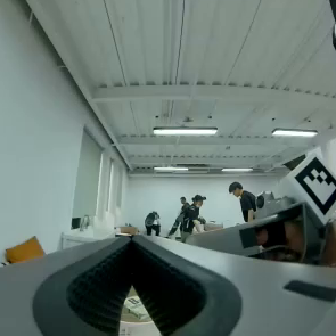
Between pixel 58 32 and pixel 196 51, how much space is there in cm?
152.3

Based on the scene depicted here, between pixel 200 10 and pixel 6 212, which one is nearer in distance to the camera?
pixel 6 212

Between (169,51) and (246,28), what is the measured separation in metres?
0.890

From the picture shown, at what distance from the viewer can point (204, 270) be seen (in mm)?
65

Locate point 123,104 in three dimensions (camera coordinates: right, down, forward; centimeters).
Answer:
(-73.0, -109.0, 269.7)

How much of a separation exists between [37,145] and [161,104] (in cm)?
205.4

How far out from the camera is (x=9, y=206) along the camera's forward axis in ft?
3.159

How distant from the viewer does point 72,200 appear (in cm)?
206.6

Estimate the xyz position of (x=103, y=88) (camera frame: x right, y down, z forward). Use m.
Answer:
(-0.920, -1.177, 2.202)

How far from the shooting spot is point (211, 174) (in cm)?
541.5

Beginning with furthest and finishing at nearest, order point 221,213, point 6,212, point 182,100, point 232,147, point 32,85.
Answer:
point 221,213, point 232,147, point 182,100, point 32,85, point 6,212

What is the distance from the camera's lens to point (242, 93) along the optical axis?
233.4 cm

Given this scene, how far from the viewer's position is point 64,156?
6.016 ft

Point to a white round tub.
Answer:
[140, 331]

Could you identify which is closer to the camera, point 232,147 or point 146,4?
point 146,4

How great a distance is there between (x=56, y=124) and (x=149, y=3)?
5.258ft

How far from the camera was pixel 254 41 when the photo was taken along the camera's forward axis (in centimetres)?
159.0

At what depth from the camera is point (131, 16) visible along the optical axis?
1.252 metres
